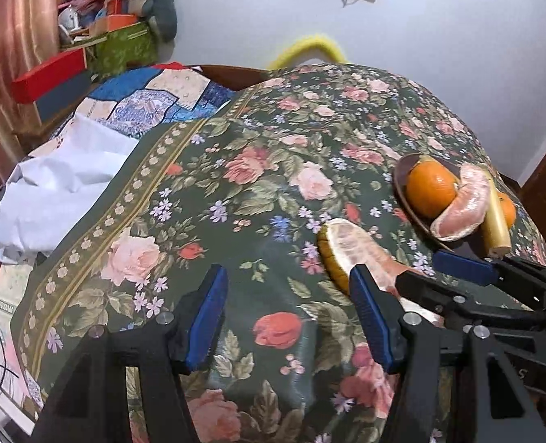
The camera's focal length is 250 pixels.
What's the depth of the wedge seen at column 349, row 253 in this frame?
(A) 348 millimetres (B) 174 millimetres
B
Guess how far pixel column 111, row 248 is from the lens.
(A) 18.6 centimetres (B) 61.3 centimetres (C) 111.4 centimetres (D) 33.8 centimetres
A
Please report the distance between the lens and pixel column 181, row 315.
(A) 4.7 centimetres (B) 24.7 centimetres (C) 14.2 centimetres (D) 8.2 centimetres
D
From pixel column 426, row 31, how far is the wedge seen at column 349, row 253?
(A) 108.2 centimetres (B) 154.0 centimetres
B
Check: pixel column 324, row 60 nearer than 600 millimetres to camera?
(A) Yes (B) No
B
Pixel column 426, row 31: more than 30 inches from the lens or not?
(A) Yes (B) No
A
